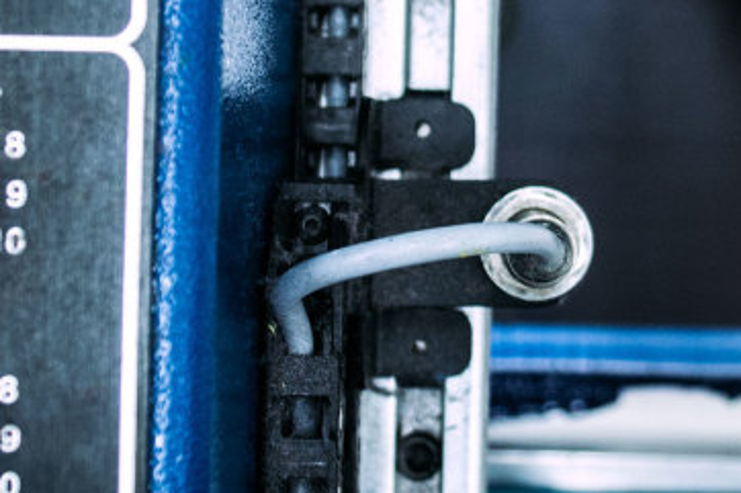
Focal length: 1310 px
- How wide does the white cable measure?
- 0.005 meters
